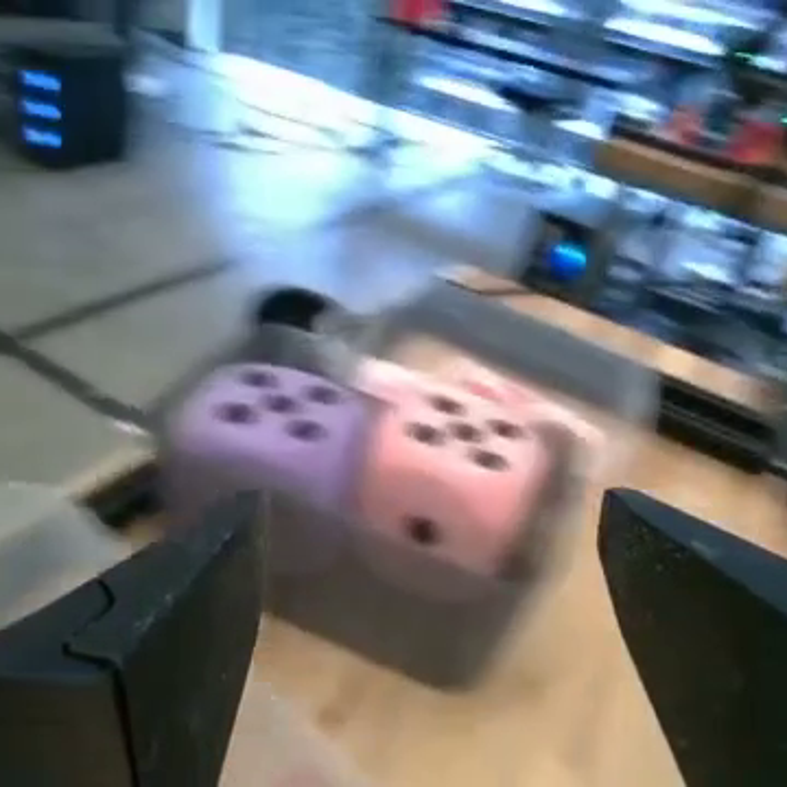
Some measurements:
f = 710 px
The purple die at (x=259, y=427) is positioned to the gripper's left.
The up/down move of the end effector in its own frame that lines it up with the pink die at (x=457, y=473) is 8.8 cm down.
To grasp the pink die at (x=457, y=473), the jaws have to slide right.
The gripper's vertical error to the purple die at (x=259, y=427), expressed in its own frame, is 6.8 cm down.
